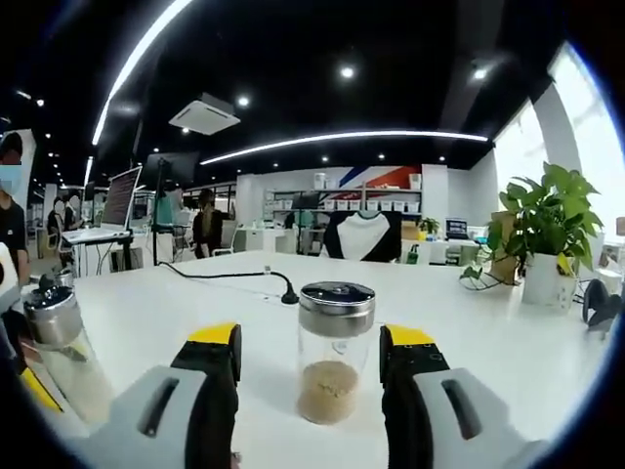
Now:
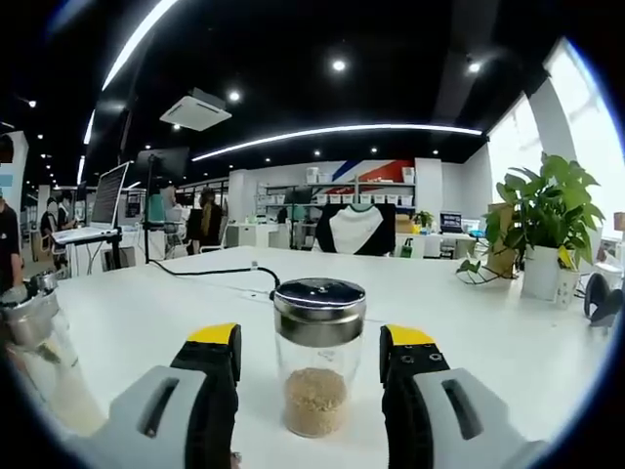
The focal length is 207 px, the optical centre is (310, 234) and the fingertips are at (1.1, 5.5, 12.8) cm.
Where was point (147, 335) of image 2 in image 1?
[165, 334]
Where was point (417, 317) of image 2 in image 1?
[420, 319]
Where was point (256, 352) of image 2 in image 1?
[267, 349]
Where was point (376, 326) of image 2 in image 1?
[378, 326]
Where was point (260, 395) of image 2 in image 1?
[275, 386]
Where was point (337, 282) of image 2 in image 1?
[350, 285]
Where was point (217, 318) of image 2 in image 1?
[226, 318]
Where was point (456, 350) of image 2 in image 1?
[457, 352]
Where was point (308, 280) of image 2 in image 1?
[324, 284]
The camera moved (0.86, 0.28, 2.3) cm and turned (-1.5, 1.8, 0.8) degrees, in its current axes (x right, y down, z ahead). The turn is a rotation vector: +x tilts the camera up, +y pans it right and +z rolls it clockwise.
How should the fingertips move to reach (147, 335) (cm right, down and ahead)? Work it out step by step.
Same point in image 1: (165, 334)
Lens distortion: too large to triangulate
Depth: about 19.9 cm
Right of the camera: about -23.1 cm
Down from the camera: about 14.4 cm
From the fingertips = (right, down, depth) - fingertips = (-23.1, 14.4, 19.9) - (1.1, 5.5, 12.8) = (-24.2, 8.9, 7.1) cm
Between the fingers? no
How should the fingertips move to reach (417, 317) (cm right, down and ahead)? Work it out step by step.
Same point in image 1: (420, 319)
Lens distortion: too large to triangulate
Depth: about 30.8 cm
Right of the camera: about 18.8 cm
Down from the camera: about 14.6 cm
From the fingertips = (right, down, depth) - fingertips = (18.8, 14.6, 30.8) - (1.1, 5.5, 12.8) = (17.7, 9.1, 18.0) cm
Between the fingers? no
